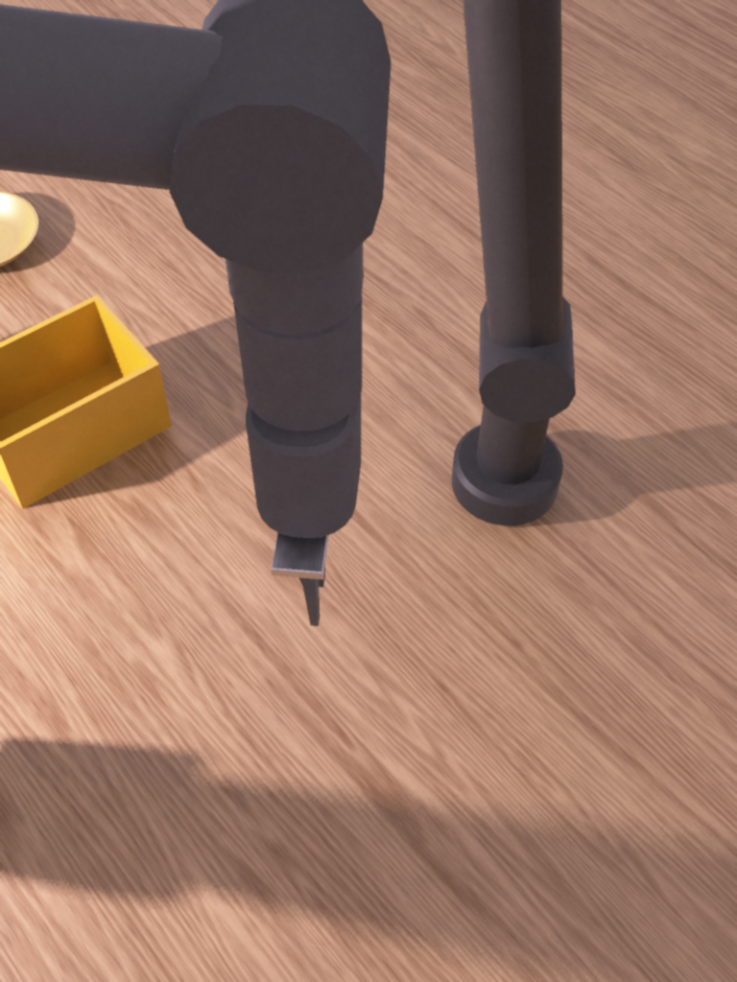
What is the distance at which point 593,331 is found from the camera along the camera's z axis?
1073mm

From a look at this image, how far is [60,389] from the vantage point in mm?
1023

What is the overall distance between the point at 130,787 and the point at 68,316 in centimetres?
40.0

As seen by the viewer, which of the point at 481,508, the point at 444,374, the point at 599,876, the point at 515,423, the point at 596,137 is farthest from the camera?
the point at 596,137

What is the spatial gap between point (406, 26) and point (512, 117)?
79.1 cm

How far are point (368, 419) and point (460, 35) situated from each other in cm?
59.4

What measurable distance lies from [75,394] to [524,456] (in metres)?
0.40

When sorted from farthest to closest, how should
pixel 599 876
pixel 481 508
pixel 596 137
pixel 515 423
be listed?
pixel 596 137, pixel 481 508, pixel 515 423, pixel 599 876

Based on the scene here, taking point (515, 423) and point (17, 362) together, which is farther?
point (17, 362)

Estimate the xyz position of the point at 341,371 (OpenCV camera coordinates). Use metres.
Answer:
(-0.010, -0.044, 0.429)

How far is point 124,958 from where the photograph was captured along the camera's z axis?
2.438ft

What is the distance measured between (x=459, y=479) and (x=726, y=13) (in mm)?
802

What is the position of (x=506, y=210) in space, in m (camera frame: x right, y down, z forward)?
(0.084, -0.170, 0.703)

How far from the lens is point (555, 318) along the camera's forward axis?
787 mm

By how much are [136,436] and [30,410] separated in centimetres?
10.4

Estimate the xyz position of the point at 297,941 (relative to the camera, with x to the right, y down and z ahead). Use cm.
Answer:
(-4.6, 29.2, 75.0)

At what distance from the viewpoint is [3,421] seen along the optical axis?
1.00 meters

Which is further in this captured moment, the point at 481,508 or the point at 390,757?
the point at 481,508

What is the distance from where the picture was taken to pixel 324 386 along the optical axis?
430 millimetres

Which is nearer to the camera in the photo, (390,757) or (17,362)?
(390,757)

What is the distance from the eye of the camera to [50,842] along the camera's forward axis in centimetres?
78.7

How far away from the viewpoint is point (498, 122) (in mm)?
654

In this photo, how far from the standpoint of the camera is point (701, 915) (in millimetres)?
761
